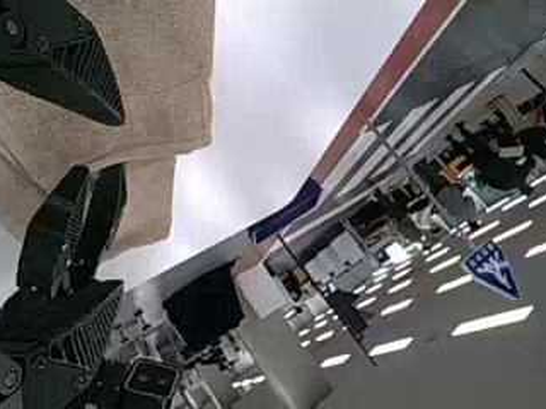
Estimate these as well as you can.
depth of the point at column 473, row 152
(Unit: m) Tell me briefly.
Roughly 6.51 m.

Tell me the distance from the camera to the towel seen at column 164, row 94. (Unit: m) Answer in a sentence.
It's 0.31 m away.

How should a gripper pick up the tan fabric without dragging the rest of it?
Pinch a free edge or corner gently and lift it slowly.

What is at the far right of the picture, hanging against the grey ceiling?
A blue and white pennant

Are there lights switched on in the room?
Yes, several ceiling lights

